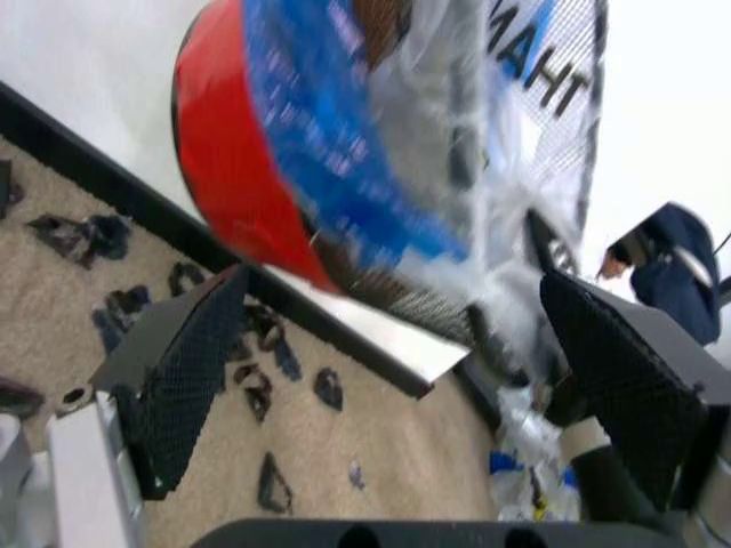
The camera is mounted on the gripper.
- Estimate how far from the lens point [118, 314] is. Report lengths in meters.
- 0.428m.
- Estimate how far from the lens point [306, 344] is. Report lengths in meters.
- 0.666m.
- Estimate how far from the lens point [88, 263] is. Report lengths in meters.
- 0.425m.
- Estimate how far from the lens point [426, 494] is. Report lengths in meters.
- 0.748m.
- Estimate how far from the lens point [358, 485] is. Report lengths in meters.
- 0.612m.
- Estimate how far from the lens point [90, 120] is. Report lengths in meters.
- 0.421m.
